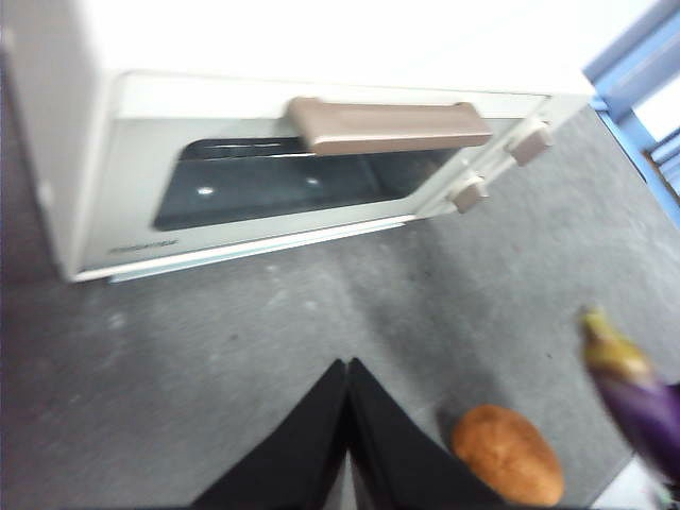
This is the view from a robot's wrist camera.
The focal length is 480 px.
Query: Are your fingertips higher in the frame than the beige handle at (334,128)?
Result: no
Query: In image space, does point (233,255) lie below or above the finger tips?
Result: above
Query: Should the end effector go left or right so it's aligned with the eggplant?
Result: right
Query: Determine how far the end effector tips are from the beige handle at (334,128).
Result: approx. 13.4 cm
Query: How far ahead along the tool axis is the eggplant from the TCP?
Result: approx. 11.4 cm
